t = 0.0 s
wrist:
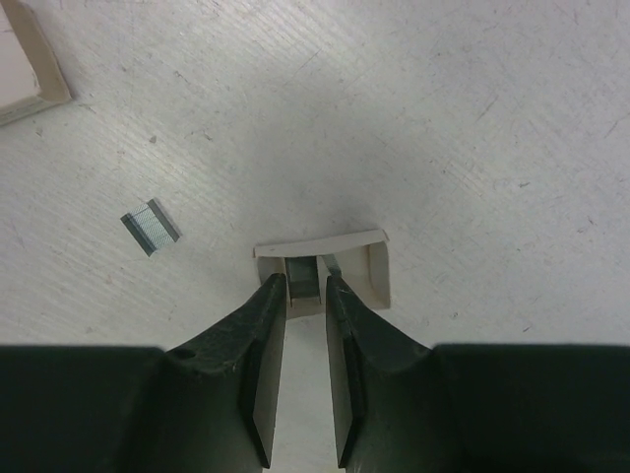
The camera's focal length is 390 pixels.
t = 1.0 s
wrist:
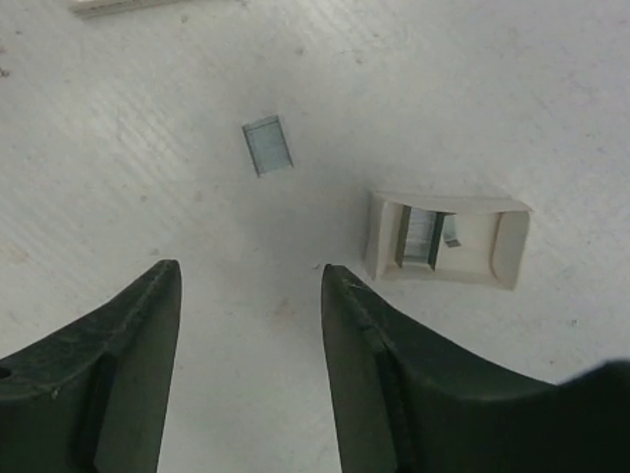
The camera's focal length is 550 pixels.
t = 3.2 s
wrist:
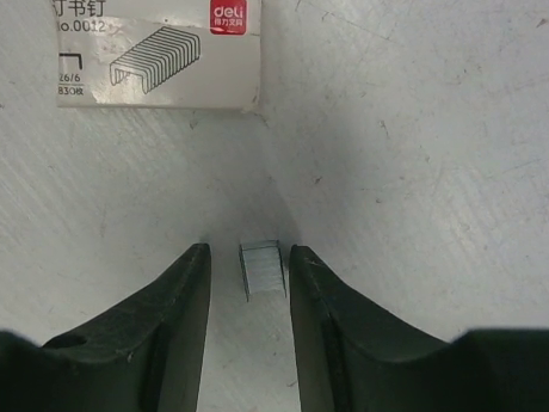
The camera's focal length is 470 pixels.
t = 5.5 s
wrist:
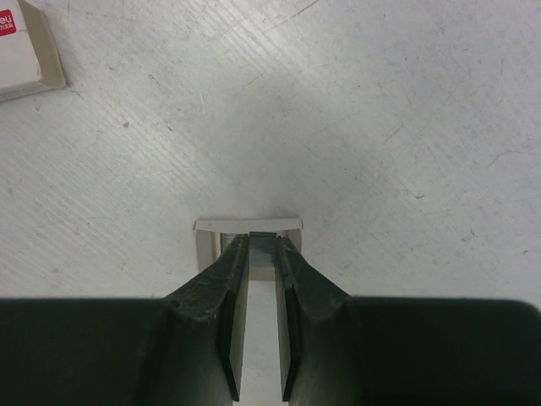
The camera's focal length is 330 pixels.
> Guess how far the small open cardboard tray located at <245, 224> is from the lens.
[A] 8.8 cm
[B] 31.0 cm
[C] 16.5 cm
[C] 16.5 cm
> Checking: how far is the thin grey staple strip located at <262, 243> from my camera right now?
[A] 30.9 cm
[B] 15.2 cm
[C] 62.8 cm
[B] 15.2 cm
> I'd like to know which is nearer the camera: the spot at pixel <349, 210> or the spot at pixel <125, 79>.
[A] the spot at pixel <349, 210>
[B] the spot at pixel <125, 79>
[B] the spot at pixel <125, 79>
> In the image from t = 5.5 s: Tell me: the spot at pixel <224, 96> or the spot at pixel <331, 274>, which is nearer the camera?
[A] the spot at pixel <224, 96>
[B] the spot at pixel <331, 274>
[A] the spot at pixel <224, 96>
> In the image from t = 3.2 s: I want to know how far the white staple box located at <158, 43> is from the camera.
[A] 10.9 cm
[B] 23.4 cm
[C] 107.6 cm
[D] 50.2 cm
[A] 10.9 cm
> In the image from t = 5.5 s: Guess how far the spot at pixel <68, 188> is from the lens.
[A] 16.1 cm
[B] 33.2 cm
[A] 16.1 cm
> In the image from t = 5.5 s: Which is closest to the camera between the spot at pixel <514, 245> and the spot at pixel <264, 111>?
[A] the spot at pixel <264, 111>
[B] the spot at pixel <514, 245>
[A] the spot at pixel <264, 111>
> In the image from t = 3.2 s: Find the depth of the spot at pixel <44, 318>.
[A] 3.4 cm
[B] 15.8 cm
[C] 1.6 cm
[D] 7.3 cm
[B] 15.8 cm
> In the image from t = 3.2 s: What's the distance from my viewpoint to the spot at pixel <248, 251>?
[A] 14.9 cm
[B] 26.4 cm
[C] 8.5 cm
[A] 14.9 cm
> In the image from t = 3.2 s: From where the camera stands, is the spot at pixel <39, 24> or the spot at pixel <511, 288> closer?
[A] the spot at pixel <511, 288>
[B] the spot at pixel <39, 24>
[B] the spot at pixel <39, 24>
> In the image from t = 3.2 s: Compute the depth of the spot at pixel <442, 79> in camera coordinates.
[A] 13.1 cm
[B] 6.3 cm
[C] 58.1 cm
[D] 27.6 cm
[A] 13.1 cm
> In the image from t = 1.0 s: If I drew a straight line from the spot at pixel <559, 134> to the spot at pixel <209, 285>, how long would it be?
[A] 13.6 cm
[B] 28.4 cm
[A] 13.6 cm
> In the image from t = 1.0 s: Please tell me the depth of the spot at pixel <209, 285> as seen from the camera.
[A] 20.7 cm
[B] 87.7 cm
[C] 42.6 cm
[A] 20.7 cm
